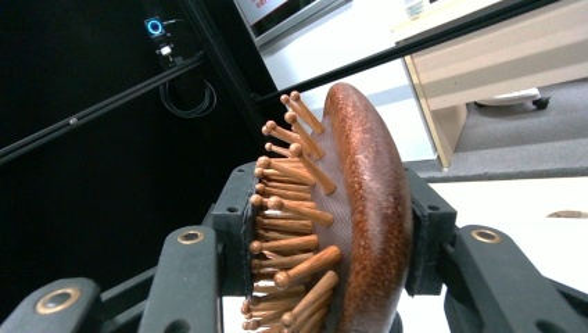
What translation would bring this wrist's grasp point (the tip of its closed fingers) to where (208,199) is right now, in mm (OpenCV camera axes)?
(-434, 153, 1418)

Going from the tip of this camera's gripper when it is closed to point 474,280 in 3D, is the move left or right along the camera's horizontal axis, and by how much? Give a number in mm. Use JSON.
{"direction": "right", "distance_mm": 31}

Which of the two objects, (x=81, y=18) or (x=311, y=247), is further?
(x=81, y=18)

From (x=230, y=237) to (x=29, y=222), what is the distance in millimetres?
1319

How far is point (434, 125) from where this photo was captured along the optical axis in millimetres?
1413

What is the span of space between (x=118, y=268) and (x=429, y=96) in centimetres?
152.5

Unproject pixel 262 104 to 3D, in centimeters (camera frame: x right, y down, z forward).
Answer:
(-14.8, -31.4, 151.3)

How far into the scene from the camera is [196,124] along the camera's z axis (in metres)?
1.490

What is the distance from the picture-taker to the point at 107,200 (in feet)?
3.972

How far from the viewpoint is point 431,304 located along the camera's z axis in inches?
11.74

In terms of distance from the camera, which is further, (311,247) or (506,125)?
(506,125)

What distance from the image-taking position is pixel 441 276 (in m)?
0.083

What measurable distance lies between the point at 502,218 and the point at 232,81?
133.1 cm

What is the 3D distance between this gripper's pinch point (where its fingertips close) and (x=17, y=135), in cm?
129.6

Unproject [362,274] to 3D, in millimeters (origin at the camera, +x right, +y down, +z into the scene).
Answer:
(16, 24, 67)

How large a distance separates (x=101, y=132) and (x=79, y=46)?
333 millimetres

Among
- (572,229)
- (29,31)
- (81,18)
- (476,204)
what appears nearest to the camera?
(572,229)

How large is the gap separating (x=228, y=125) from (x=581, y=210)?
144.9 cm

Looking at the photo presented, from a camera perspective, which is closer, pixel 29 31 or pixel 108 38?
pixel 29 31

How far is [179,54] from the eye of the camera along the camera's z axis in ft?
4.528

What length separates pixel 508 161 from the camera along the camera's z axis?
1.341m

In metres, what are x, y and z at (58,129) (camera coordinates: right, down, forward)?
(-0.825, -0.133, 1.055)

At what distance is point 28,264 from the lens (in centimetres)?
103.6

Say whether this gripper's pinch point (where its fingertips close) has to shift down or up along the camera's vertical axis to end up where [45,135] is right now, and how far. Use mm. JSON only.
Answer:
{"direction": "up", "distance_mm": 119}

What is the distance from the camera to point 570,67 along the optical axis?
103.9cm

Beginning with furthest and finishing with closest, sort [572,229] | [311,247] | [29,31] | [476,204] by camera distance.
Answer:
[29,31] → [476,204] → [572,229] → [311,247]

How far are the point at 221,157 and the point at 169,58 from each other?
0.523 meters
